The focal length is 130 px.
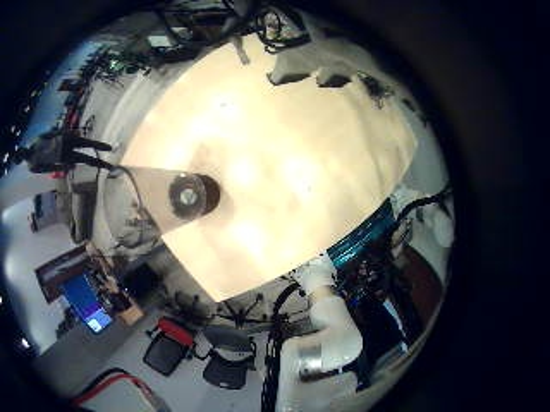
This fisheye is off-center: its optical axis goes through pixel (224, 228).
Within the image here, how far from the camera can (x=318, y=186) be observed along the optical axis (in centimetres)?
27.1

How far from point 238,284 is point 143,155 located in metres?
0.60

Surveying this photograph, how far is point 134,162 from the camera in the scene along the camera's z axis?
41.8 cm

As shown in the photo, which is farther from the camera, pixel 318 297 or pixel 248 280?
pixel 248 280

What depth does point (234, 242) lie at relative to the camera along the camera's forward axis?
1.283 feet

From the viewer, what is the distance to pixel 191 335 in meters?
1.25

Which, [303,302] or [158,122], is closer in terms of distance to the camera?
[158,122]

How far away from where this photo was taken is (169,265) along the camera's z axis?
1616mm

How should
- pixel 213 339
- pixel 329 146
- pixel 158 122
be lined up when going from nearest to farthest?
pixel 329 146 < pixel 158 122 < pixel 213 339

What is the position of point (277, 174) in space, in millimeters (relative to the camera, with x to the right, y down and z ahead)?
(135, -138, 297)

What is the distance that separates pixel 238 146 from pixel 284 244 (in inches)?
11.77

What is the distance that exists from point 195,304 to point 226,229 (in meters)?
1.70

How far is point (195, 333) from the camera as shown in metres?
1.38

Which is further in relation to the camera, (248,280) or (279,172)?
(248,280)

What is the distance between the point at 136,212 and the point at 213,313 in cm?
188.8

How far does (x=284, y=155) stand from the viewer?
277 mm

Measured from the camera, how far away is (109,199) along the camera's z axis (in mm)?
165

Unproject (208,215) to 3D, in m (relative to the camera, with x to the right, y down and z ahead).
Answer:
(-0.048, -0.040, 0.390)

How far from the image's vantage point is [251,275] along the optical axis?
1.335 ft

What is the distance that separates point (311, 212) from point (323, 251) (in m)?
0.15

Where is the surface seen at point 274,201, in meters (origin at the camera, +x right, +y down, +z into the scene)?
(0.131, -0.070, 0.320)

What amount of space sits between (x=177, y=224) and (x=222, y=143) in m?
0.26

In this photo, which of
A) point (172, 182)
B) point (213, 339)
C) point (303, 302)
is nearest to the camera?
point (172, 182)
